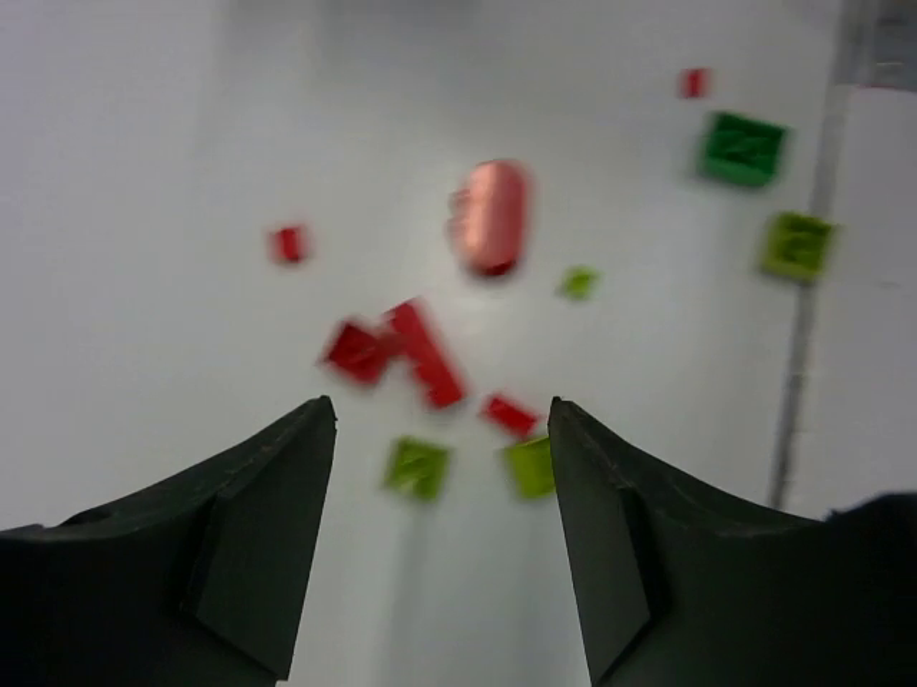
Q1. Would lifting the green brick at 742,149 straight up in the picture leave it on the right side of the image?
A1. yes

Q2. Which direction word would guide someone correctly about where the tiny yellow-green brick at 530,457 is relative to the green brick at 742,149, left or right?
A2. left

